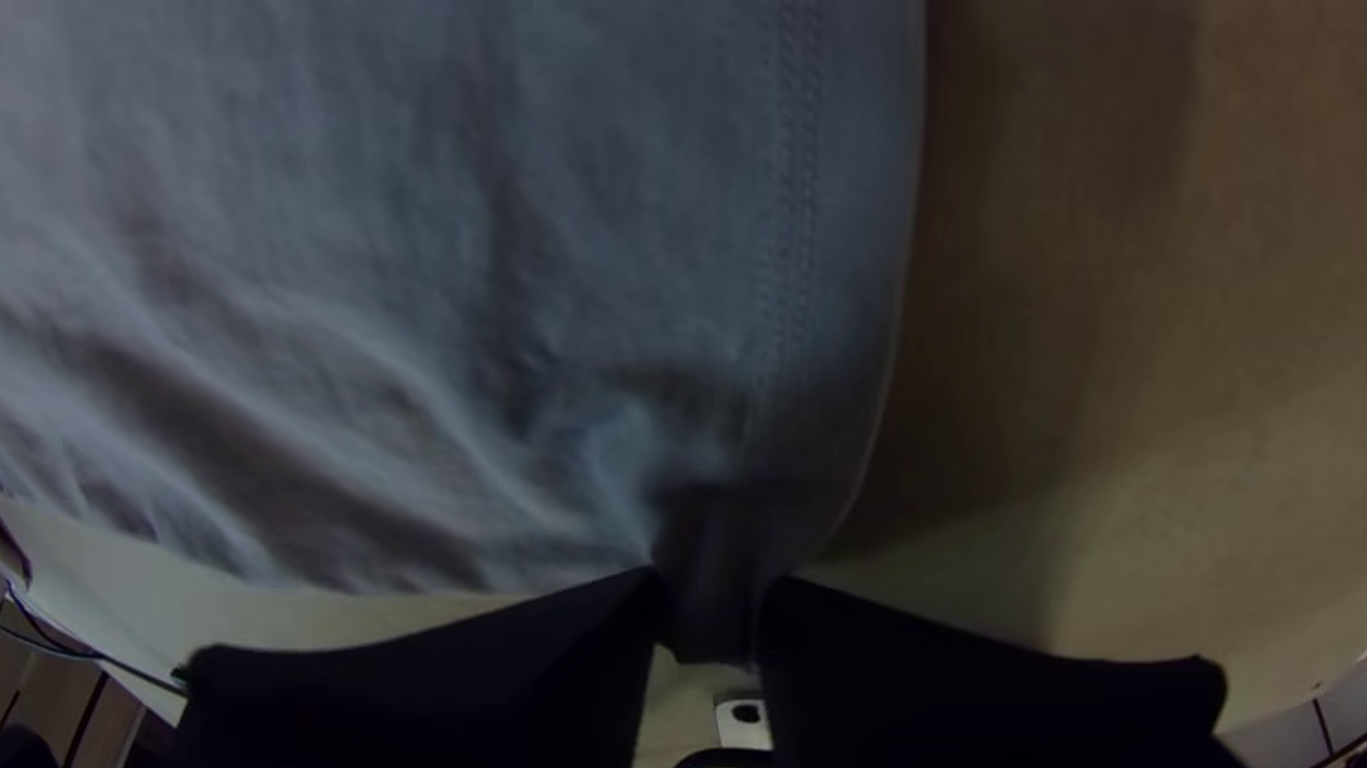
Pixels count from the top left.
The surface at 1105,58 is 0 cm above the tabletop.
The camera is 7 cm above the tabletop.
